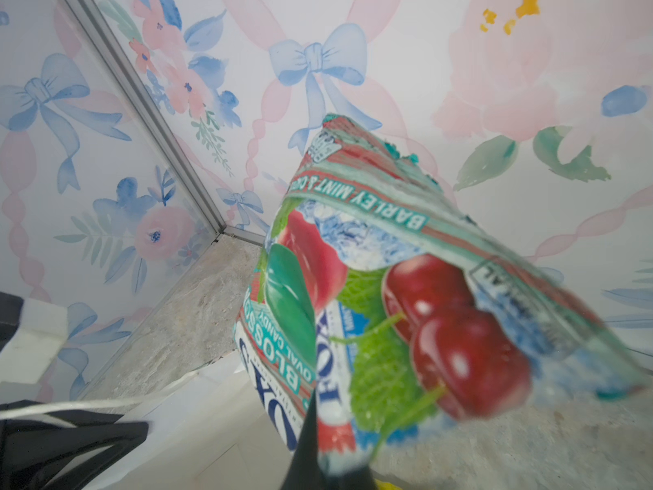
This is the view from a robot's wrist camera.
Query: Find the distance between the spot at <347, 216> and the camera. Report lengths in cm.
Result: 7.9 cm.
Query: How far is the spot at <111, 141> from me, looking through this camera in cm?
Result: 54.2 cm.
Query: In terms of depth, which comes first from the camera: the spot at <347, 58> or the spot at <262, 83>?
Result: The spot at <347, 58>.
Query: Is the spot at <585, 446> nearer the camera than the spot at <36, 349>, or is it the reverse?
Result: The spot at <36, 349>.
